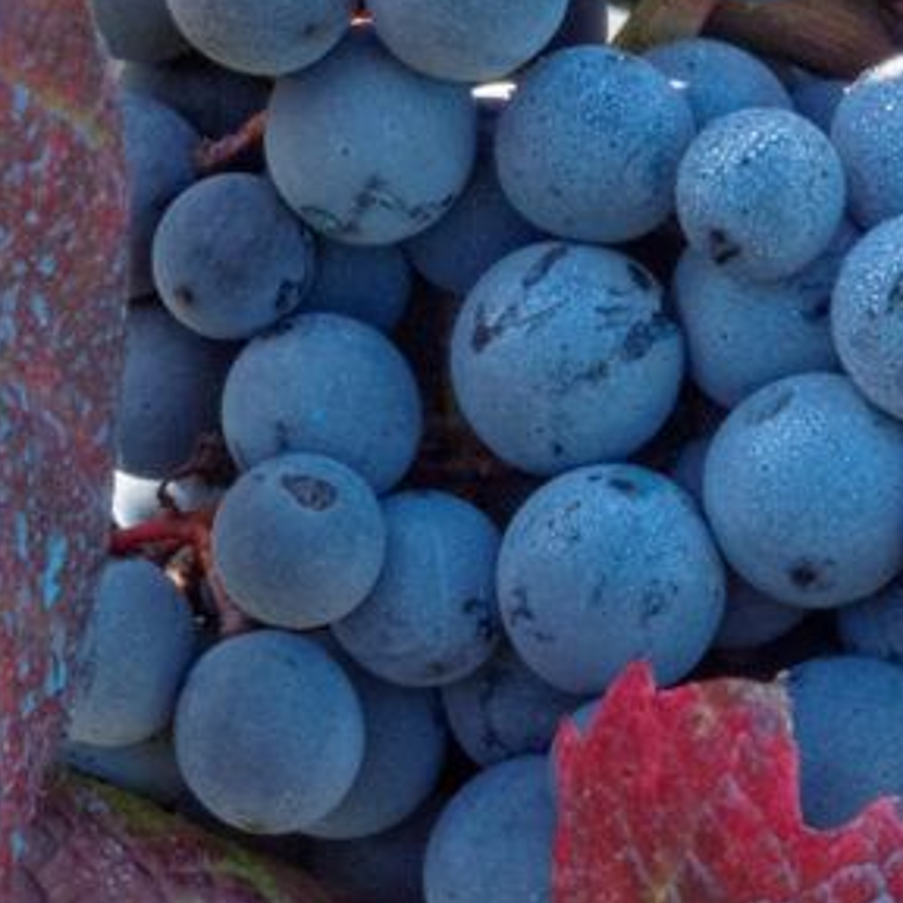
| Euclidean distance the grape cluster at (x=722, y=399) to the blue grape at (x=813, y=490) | 1.4cm |
